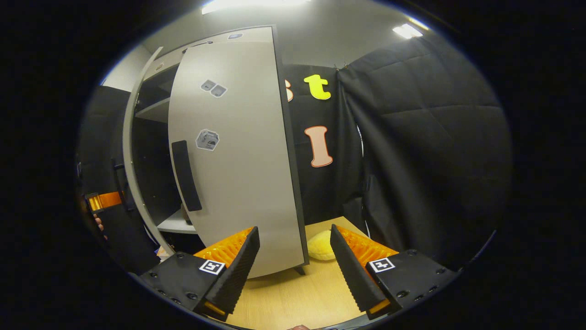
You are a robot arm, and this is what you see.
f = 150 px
> Distance of the pale shelf near (176, 223) relative to pixel (183, 120)?
0.376 meters
> Is it the pale shelf near (176, 223) or pixel (362, 127) that's closer to the camera?
the pale shelf near (176, 223)
> From the camera, how far is pixel (205, 205)?
0.235 meters
> Tell me how far into the scene pixel (357, 111) sits, measured from the camera.
0.903 meters
> Along the viewing direction, how far away is pixel (371, 187)?
0.921 meters
> What depth does the camera see pixel (301, 244) at?
0.346 meters
